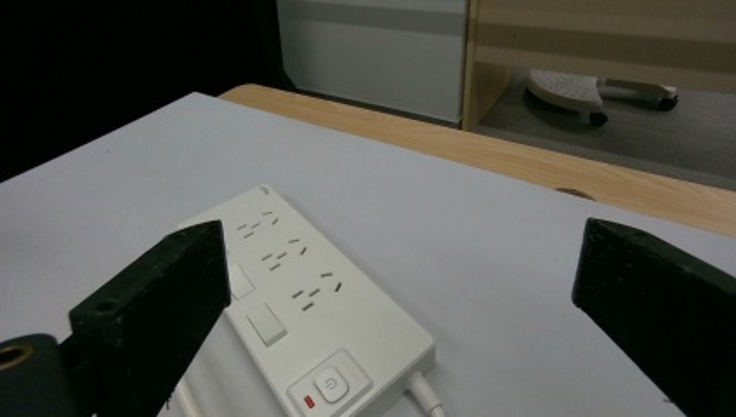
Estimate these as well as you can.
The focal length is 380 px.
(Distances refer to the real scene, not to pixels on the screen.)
dist point x=360, y=148 to point x=405, y=221 - 13 cm
Distance (the strip at pixel x=295, y=294, point x=466, y=270) - 12 cm
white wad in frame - no
point x=551, y=200 distance from lens - 33 cm
